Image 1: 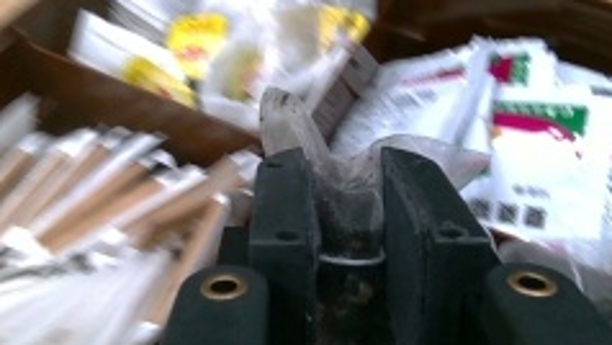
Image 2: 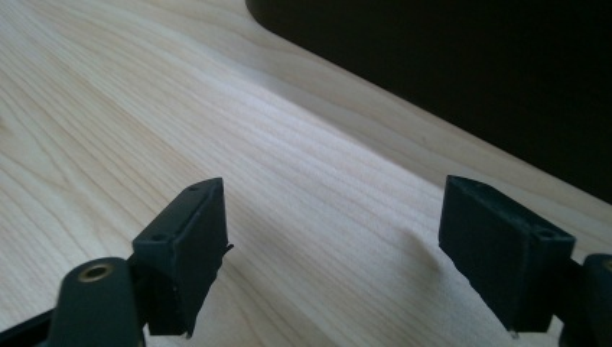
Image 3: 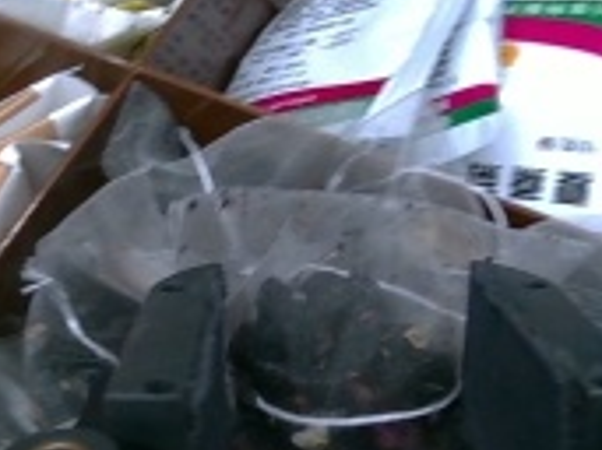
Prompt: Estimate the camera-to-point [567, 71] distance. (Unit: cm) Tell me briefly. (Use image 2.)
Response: It's about 9.5 cm away.

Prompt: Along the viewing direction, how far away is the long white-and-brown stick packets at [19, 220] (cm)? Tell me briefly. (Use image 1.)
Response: The depth is 19.6 cm.

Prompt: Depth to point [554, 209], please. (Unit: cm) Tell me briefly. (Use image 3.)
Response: It's about 15.3 cm away.

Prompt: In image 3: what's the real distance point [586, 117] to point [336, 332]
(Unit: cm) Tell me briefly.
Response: I'd say 9.6 cm.

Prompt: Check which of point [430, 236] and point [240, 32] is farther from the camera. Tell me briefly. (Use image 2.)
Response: point [240, 32]

